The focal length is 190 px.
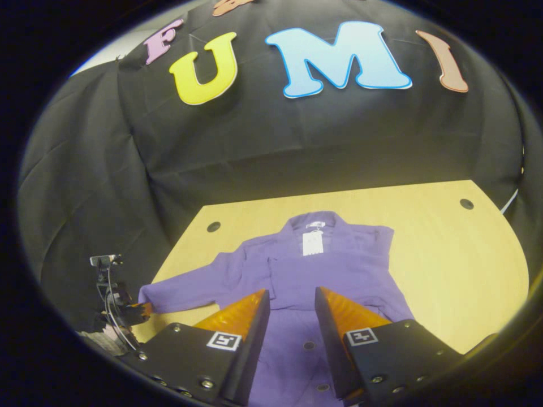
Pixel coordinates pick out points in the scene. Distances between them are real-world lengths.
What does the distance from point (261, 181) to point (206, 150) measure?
259 mm

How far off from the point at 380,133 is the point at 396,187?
0.23 m

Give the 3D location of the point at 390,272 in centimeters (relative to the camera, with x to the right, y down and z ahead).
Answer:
(23.8, 15.9, 28.6)

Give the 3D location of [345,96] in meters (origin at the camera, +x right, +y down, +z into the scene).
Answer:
(0.194, -0.335, 0.387)

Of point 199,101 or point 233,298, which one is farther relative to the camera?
point 199,101

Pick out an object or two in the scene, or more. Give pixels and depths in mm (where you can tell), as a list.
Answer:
- small white tag (311, 244): 418 mm
- worktop (451, 249)
- purple garment (321, 271): 331 mm
- booth wall (275, 136): 537 mm

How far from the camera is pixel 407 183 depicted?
50.9cm

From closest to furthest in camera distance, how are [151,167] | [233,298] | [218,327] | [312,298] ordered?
1. [218,327]
2. [312,298]
3. [233,298]
4. [151,167]

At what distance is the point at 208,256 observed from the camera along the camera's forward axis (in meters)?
0.49

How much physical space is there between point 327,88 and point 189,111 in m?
0.49

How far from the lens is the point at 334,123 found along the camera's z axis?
0.45 meters

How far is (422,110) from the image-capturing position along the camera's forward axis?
0.32 metres

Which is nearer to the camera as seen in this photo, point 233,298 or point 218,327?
point 218,327

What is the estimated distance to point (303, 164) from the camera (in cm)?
57.6

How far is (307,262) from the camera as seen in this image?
36.5cm

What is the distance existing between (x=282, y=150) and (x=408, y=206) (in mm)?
441

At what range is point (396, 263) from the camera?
0.30 m

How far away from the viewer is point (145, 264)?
0.81 meters
